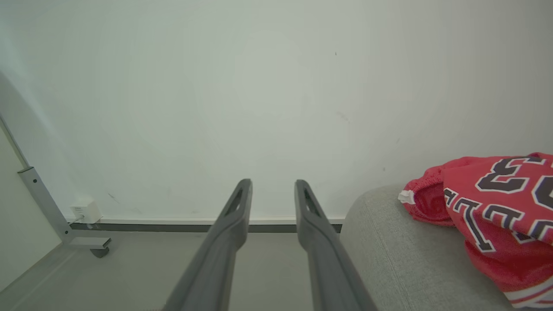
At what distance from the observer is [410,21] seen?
18.73 inches

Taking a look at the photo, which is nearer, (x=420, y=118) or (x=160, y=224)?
(x=420, y=118)

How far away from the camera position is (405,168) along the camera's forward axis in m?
0.642

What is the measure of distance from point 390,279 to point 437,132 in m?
0.508

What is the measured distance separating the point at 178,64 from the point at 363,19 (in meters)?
0.501

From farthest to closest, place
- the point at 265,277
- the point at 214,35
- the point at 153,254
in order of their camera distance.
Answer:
the point at 153,254 → the point at 265,277 → the point at 214,35

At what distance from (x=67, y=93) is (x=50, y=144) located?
257 millimetres

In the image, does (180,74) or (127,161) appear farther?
(127,161)

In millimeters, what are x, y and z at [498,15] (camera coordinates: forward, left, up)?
(438, -516, 363)

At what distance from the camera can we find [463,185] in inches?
9.07

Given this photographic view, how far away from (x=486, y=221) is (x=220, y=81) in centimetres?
62.0

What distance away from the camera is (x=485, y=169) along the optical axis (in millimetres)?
229

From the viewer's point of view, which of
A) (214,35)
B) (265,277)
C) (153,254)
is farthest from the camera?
(153,254)

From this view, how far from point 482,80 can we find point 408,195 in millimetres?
461

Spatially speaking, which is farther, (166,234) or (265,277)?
(166,234)

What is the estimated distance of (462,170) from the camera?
0.821ft

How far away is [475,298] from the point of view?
0.659ft

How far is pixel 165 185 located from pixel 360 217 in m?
0.695

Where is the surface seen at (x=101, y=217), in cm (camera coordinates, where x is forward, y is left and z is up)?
(89.5, 76.4, -20.1)

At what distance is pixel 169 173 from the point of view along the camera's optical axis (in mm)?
757

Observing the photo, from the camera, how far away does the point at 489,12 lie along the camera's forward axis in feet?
1.442

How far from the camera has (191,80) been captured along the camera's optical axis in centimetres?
60.2

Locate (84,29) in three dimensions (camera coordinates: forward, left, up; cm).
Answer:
(57.4, 55.8, 41.6)
